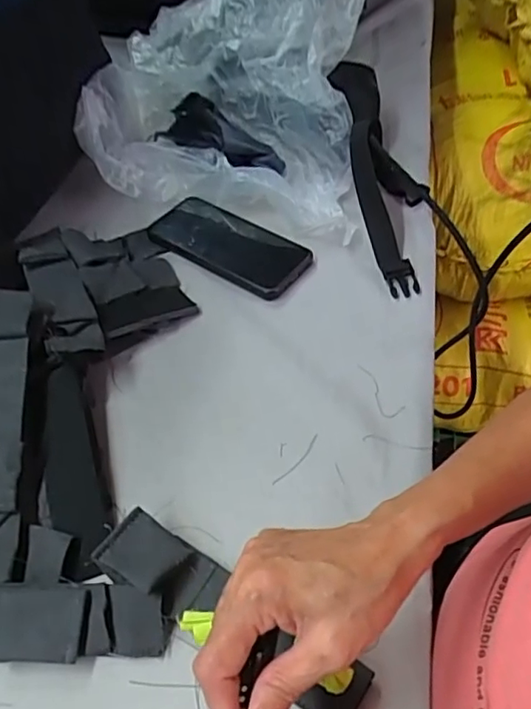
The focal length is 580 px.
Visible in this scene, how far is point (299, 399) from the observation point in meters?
0.494

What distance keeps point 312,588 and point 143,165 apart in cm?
52.2

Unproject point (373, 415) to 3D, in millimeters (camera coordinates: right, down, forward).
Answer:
(90, 52, 473)

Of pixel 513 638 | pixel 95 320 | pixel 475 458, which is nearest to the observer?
pixel 513 638

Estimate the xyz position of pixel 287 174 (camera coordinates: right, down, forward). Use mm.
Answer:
(25, -188, 647)

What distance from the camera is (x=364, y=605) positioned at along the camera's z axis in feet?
0.827

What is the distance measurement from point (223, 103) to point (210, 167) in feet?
0.283

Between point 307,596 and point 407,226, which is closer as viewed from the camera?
point 307,596

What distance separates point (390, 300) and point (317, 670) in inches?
15.10

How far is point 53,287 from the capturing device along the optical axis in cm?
53.8

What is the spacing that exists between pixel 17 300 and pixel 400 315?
1.089ft

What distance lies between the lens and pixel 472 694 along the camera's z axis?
29.6 cm

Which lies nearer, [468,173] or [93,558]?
[93,558]

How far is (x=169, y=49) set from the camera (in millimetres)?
713

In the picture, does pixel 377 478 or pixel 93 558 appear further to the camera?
pixel 377 478

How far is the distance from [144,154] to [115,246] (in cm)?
11.3

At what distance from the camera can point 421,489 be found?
312mm

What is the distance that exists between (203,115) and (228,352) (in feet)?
0.894

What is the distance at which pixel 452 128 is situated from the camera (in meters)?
0.878

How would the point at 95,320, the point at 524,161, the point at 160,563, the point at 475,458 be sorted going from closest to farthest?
the point at 475,458, the point at 160,563, the point at 95,320, the point at 524,161

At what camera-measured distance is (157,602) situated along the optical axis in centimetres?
36.7

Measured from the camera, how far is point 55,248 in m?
0.581

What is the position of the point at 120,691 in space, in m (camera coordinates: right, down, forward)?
(-0.093, 0.215, 0.350)
